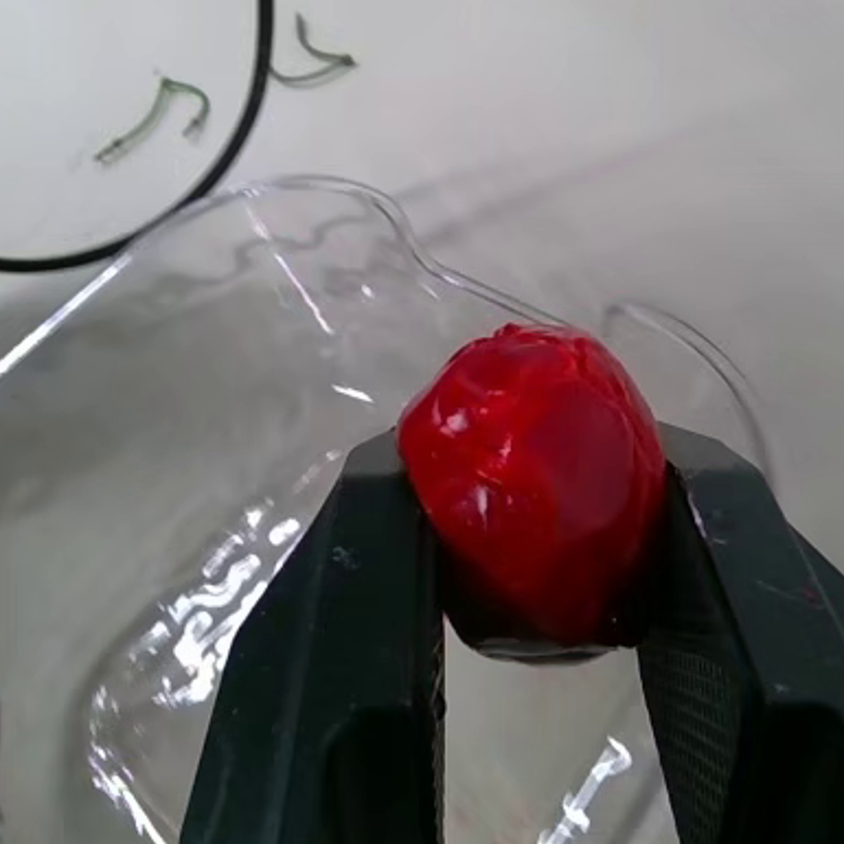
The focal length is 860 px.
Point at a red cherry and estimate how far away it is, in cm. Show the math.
Location: (533, 463)
Endpoints: (458, 351), (625, 581)
Size in the image = sqrt((625 - 458)^2 + (581 - 351)^2) = 284 px
Actual size ≈ 2.5 cm
Distance from the camera = focal length * actual size / size in the image = 860 * 2.5 / 284 = 7.6 cm
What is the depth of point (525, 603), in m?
0.070
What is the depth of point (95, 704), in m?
0.219
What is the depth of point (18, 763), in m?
0.215
